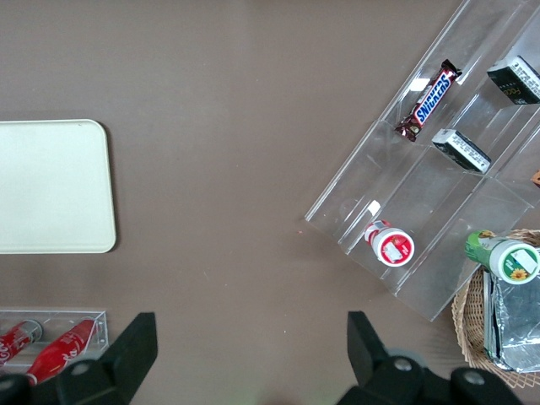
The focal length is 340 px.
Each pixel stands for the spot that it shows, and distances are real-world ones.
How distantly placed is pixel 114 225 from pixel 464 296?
0.654 metres

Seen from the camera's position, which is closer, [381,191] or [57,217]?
[381,191]

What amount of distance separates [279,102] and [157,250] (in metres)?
0.369

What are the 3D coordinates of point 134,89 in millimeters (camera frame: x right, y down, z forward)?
(-257, -203, 614)

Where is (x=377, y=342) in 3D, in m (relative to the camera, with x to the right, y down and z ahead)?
(0.034, 0.048, 0.112)

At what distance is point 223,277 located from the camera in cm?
65.9

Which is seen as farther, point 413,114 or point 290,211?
point 290,211

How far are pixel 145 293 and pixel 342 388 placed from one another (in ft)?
1.445

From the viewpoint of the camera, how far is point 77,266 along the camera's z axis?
2.220 feet

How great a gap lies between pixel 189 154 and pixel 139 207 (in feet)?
0.473

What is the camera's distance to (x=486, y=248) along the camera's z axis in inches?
17.42

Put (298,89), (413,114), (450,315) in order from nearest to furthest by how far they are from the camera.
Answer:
(413,114) < (298,89) < (450,315)

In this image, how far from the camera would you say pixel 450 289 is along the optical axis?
547mm

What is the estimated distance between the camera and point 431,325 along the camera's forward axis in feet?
2.134

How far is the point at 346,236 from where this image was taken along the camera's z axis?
2.049 ft

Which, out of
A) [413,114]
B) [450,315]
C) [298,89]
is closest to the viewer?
[413,114]

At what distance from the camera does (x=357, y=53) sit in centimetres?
58.4

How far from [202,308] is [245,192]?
251mm

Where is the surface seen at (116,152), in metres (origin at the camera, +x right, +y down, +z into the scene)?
(-0.301, -0.090, 0.635)

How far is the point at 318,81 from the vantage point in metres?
0.595

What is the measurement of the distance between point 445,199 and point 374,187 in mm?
127

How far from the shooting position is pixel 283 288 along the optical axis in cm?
65.5

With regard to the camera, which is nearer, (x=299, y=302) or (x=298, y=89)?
(x=298, y=89)
